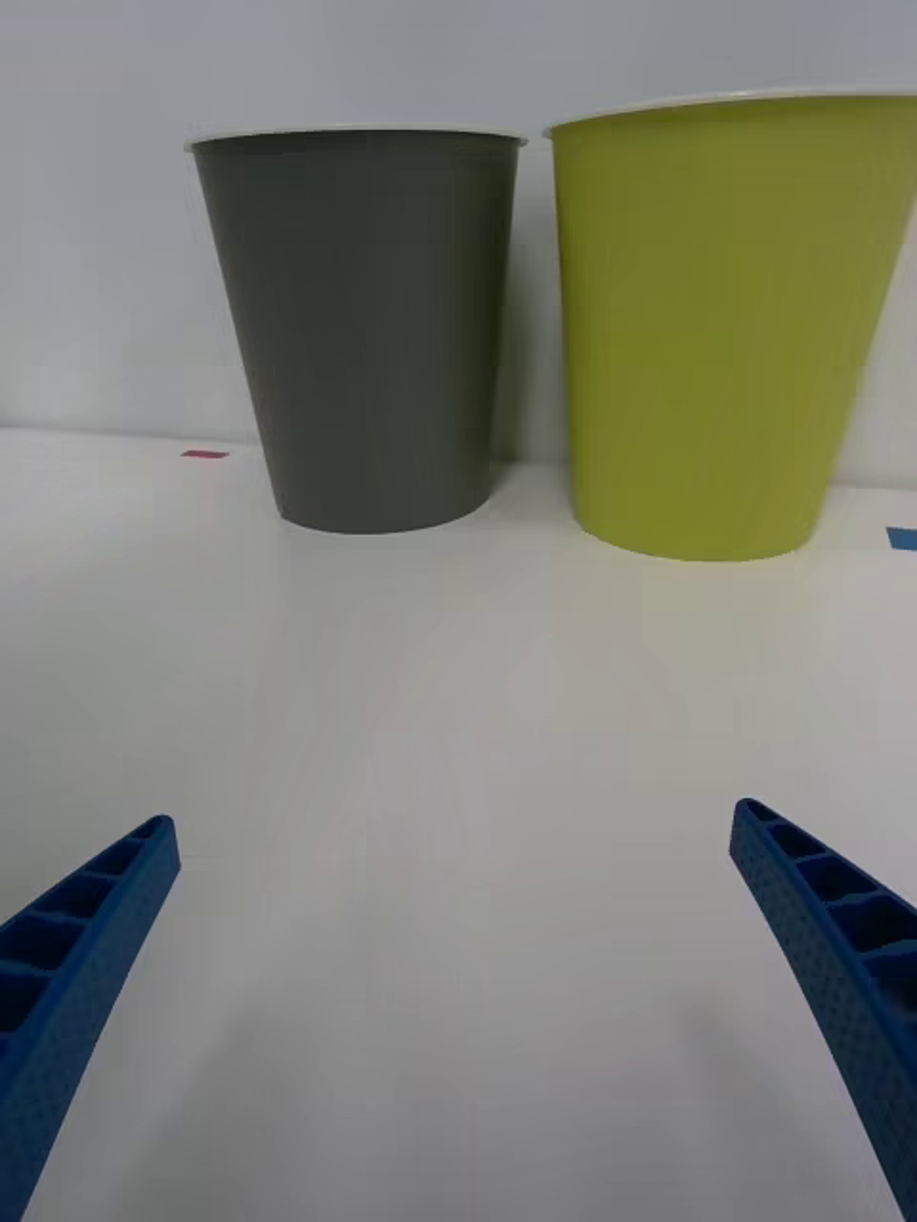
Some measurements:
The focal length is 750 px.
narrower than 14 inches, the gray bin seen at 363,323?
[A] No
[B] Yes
B
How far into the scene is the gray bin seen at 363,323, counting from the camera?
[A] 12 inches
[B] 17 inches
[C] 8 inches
B
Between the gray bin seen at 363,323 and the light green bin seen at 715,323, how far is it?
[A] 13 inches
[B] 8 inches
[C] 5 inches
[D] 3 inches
B
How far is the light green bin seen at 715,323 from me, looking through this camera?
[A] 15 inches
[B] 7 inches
A
